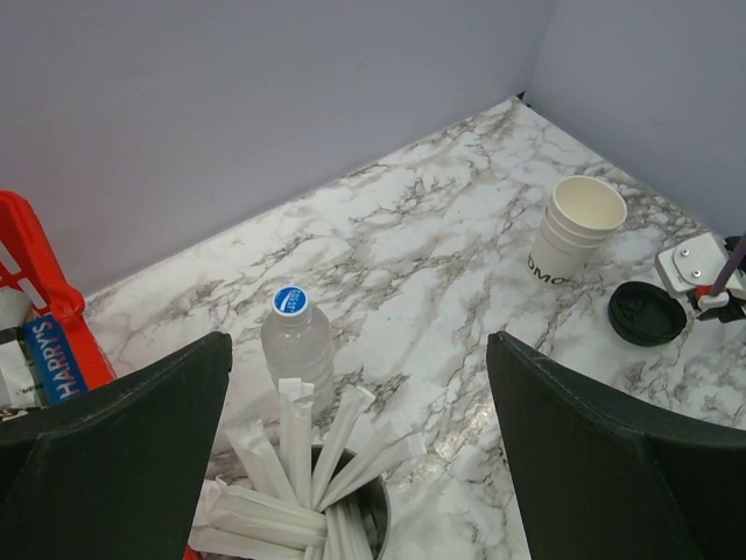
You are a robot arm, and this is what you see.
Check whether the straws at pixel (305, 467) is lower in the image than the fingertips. Yes.
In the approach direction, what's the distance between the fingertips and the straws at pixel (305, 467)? Approx. 3.4 cm.
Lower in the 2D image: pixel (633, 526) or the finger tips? Pixel (633, 526).
